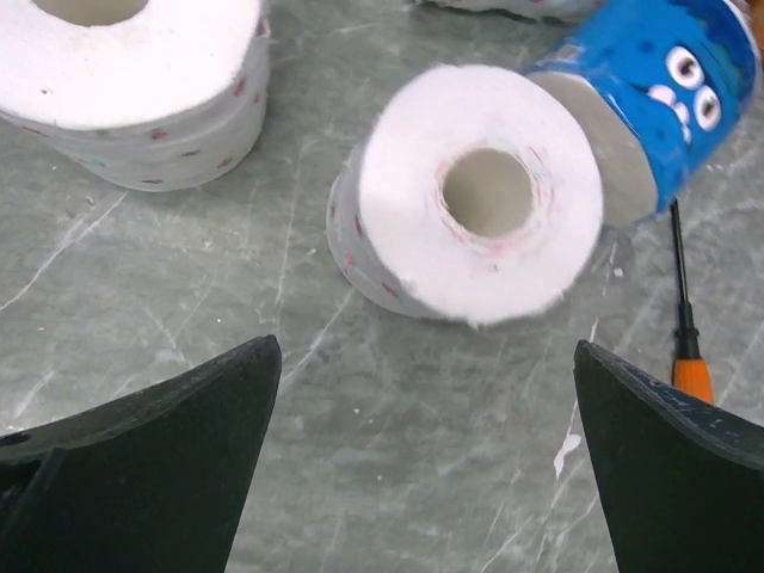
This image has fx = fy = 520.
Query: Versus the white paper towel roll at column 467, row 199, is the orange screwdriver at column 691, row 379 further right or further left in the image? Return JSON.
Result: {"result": "right"}
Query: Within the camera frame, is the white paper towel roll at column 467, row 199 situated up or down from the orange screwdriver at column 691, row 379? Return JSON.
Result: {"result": "up"}
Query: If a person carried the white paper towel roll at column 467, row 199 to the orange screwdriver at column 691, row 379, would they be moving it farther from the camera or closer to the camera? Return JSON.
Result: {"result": "farther"}
